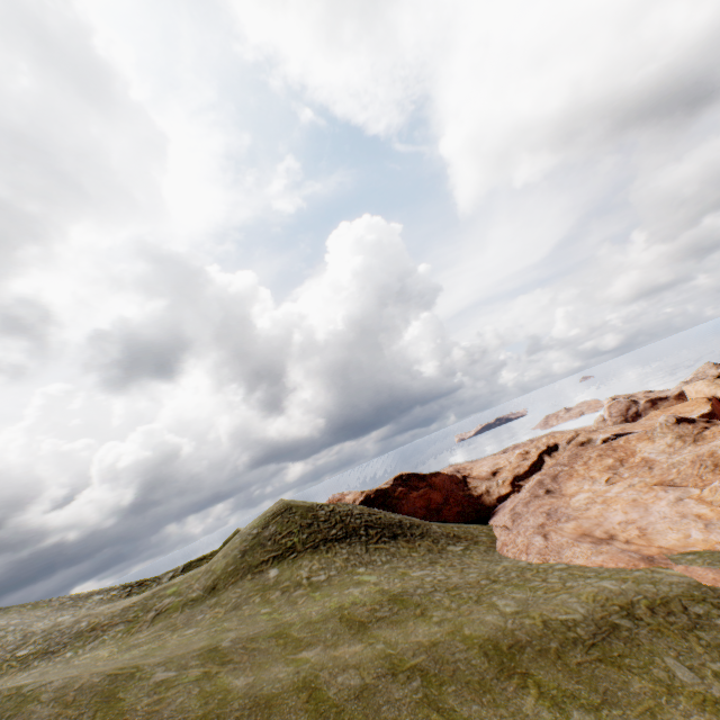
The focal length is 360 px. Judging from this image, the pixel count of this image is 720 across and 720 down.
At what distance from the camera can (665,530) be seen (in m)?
23.4

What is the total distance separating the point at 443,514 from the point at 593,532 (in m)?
25.0

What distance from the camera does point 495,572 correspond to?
2355 centimetres

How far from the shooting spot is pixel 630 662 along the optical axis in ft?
39.2

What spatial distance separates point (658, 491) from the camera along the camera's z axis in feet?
93.8

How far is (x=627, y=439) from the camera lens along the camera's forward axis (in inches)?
1870

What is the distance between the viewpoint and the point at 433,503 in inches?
1955

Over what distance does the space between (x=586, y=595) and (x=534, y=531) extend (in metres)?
12.4

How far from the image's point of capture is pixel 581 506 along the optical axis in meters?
31.2

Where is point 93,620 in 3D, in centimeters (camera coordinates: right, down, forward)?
(-2107, 2063, 2852)

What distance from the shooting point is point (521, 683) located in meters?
11.5

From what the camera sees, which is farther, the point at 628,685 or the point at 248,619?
the point at 248,619

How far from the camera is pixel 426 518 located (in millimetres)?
47312

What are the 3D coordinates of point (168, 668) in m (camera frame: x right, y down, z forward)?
(-7.68, 12.36, 14.41)

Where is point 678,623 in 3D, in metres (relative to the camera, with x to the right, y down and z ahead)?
(11.99, 9.92, 13.53)

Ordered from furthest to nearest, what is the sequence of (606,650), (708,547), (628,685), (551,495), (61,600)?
1. (61,600)
2. (551,495)
3. (708,547)
4. (606,650)
5. (628,685)

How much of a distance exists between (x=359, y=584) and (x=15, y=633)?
30.1 meters

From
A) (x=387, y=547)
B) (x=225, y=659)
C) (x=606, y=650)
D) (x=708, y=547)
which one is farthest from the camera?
(x=387, y=547)

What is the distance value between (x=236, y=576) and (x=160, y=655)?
1376 cm

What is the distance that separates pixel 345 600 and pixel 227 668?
810 centimetres

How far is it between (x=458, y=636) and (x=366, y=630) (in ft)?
14.2

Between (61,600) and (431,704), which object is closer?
(431,704)
